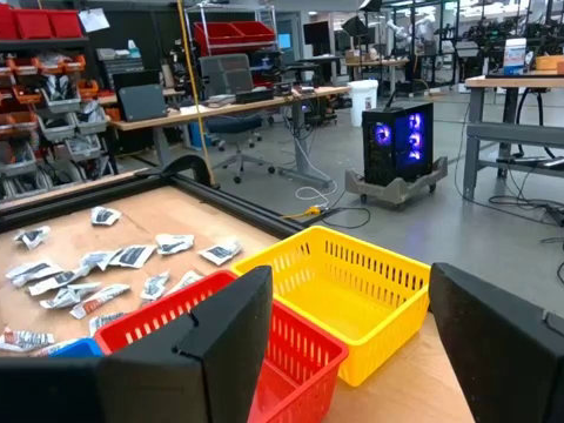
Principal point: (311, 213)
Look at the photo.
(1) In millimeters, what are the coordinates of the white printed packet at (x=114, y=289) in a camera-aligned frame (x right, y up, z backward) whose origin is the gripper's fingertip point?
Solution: (-230, -65, -309)
